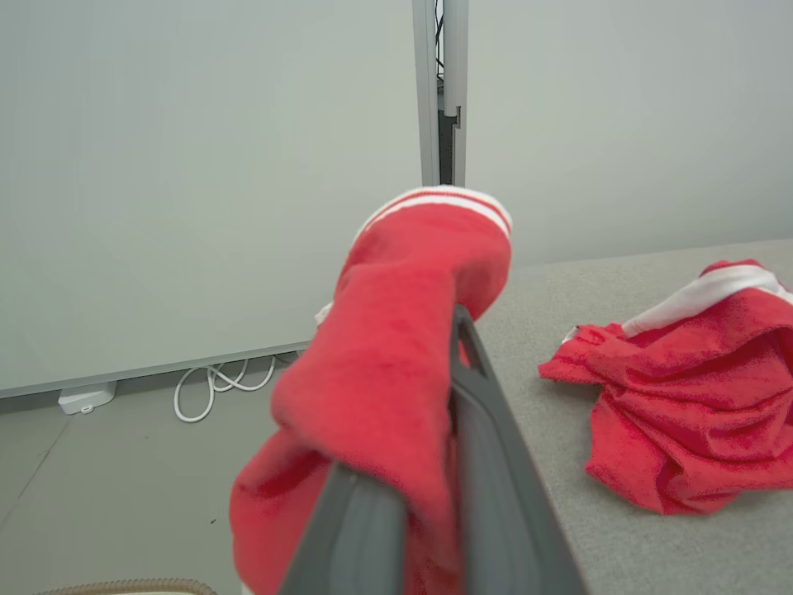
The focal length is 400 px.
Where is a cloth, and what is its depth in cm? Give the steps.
Position in the image: (709, 370)
Endpoints: (659, 304), (744, 489)
Span in the image = sqrt((744 - 659)^2 + (489 - 304)^2) = 204 px
True span: about 11.6 cm
Distance from the camera = focal length * true span / span in the image = 400 * 11.6 / 204 = 22.7 cm
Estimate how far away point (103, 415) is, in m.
0.775
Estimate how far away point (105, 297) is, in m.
0.676
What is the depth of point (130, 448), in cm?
71.3
